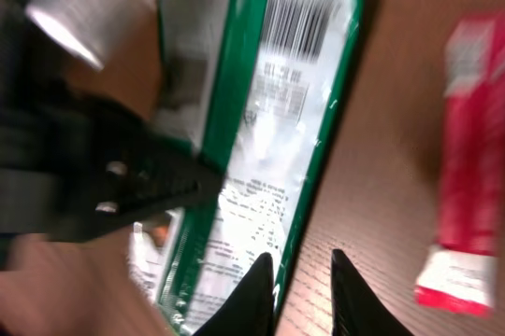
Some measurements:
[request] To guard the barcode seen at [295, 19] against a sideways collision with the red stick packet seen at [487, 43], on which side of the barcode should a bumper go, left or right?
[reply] right
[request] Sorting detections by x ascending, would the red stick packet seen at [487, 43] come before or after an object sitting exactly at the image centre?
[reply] after
